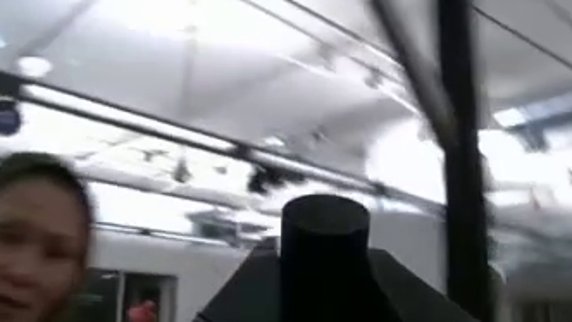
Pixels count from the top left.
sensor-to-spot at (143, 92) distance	3.6 m
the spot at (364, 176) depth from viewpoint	4.6 m
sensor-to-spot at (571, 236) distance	4.8 m
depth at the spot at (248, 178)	4.5 m
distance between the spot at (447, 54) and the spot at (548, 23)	2.8 m
